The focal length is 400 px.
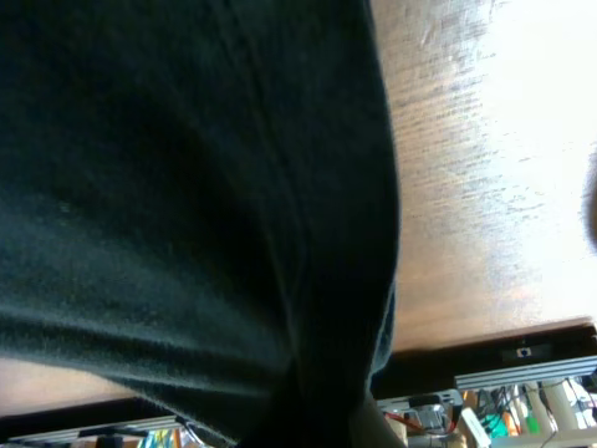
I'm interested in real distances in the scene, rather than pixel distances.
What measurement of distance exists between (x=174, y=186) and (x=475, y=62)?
0.301 feet

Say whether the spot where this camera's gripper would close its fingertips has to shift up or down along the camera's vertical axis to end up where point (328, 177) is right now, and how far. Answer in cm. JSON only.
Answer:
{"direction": "up", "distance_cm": 4.8}

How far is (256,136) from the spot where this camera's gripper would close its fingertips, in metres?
0.063

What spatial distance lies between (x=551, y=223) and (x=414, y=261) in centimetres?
5.9

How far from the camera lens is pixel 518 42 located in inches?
3.69

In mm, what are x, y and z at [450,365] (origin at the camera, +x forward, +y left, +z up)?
(296, -115, -106)

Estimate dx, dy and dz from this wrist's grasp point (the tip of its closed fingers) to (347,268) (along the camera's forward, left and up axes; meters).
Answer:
(0.033, -0.011, 0.020)

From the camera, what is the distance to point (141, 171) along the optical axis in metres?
0.125

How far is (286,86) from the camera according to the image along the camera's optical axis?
10.2 centimetres

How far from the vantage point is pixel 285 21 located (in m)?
0.091

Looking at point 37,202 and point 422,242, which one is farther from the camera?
point 422,242

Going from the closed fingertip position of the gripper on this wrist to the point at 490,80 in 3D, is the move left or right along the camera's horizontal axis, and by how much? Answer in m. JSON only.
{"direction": "right", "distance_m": 0.045}

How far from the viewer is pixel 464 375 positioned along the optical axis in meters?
0.291

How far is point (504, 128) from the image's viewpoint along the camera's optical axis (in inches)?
4.59

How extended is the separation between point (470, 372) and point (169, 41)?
0.293 meters

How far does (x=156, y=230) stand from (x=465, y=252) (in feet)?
0.425

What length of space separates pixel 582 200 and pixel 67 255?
192 millimetres

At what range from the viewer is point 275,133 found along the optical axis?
11.0cm

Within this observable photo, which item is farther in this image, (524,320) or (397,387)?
(397,387)

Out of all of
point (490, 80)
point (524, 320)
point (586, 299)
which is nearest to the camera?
point (490, 80)

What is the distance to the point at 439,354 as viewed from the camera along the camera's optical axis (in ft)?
0.984

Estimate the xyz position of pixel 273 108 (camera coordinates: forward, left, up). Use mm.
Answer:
(106, 6, 30)

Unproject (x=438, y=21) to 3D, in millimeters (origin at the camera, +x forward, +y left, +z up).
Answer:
(90, -32, 46)

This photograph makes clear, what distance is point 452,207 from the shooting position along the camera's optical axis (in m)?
0.149

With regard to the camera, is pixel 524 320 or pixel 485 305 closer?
pixel 485 305

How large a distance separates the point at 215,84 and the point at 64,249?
0.088 m

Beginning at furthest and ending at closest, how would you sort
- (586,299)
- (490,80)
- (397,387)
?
(397,387), (586,299), (490,80)
